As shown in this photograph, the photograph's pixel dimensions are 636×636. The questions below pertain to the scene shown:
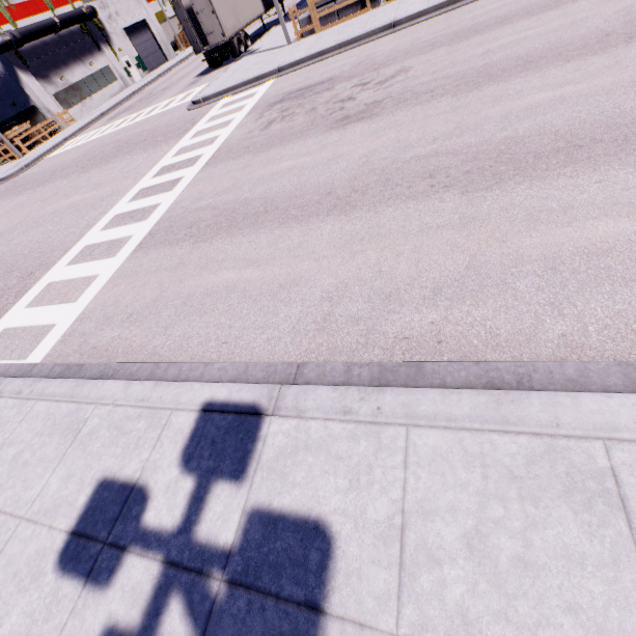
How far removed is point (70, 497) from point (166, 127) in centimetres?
1725

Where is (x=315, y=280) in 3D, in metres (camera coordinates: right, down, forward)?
(-0.03, -0.52, 4.65)

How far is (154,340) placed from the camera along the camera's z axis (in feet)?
16.5

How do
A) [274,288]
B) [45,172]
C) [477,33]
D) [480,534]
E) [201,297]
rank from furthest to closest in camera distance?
[45,172]
[477,33]
[201,297]
[274,288]
[480,534]

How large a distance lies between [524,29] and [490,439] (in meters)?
10.5

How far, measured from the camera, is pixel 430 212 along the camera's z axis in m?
4.77

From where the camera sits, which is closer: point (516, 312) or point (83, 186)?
point (516, 312)

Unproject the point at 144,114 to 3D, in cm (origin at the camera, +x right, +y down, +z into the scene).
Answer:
(-1099, -1290, 2105)

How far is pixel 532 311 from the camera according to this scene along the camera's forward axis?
10.6ft

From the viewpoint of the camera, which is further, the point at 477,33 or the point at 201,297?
the point at 477,33

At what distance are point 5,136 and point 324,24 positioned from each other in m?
27.3

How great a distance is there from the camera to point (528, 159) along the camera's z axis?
479cm

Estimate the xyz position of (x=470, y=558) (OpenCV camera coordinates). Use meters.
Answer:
(0.93, 1.46, 2.02)

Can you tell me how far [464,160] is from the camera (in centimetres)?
534

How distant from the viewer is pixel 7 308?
7.86m

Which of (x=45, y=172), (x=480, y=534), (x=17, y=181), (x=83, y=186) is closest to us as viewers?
(x=480, y=534)

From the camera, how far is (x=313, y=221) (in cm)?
569

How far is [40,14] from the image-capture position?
3054 cm

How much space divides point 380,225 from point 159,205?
22.0ft

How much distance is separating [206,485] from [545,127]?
6710mm

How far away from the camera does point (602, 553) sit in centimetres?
185

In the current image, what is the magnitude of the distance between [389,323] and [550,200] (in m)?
2.59
